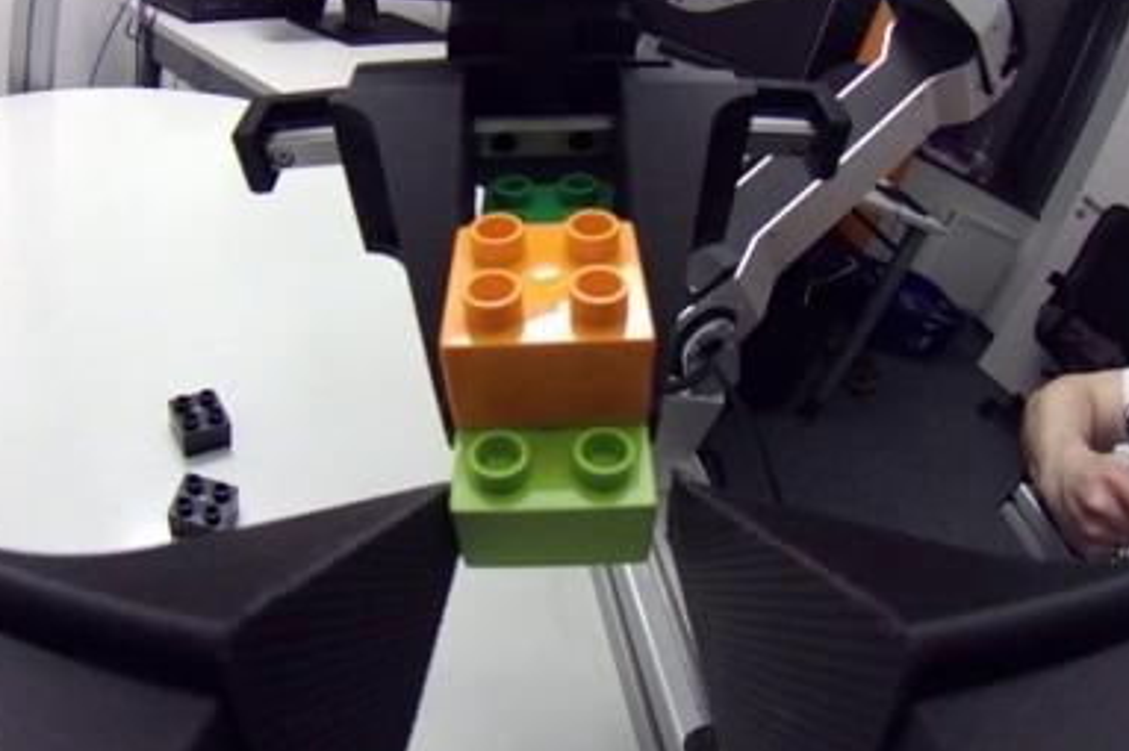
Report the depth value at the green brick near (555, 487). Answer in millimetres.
91 mm
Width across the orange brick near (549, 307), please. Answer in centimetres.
3.1 cm
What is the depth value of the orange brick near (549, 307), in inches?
4.0 in
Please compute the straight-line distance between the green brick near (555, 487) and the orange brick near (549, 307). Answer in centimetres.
2.7 cm
